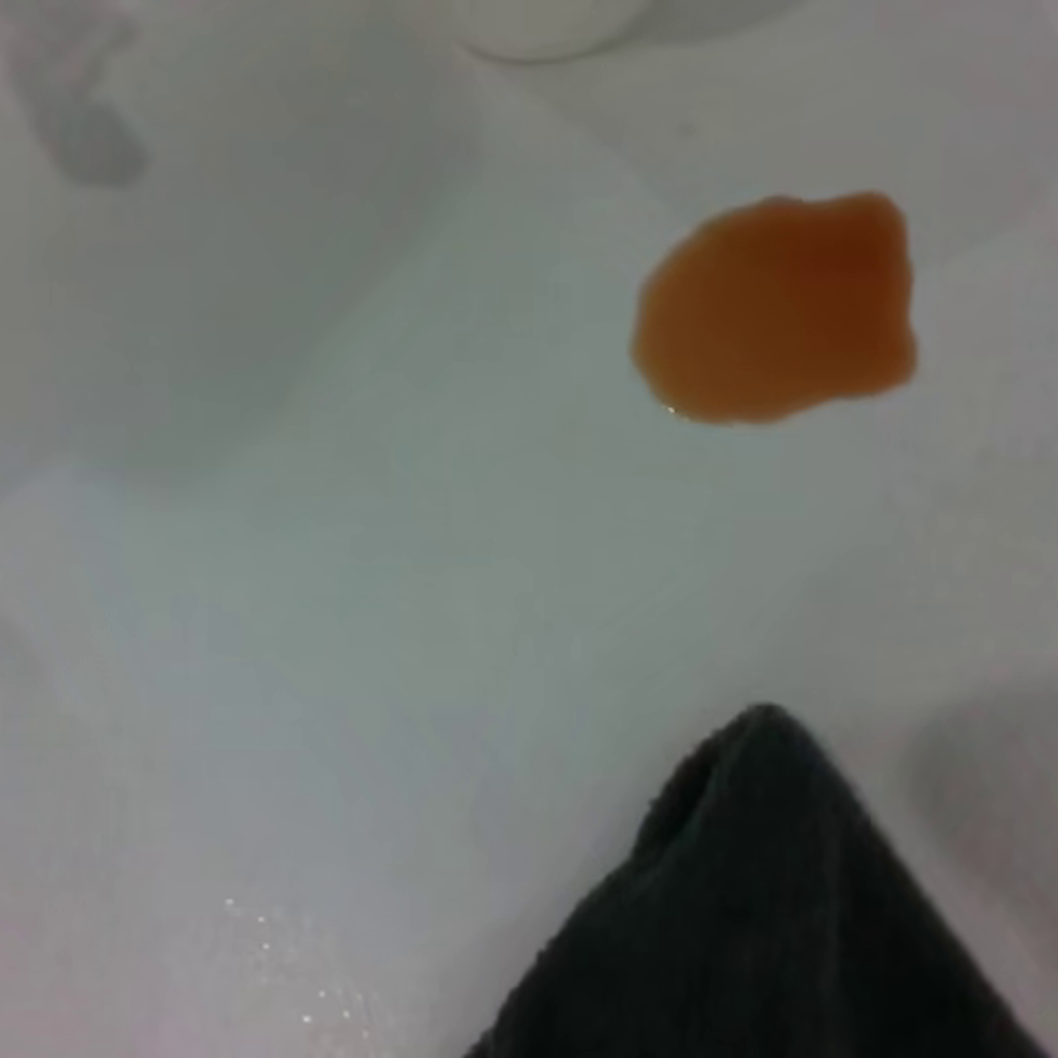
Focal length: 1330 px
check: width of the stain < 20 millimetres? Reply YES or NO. NO.
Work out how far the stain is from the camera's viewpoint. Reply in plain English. The distance from the camera to the stain is 231 millimetres.
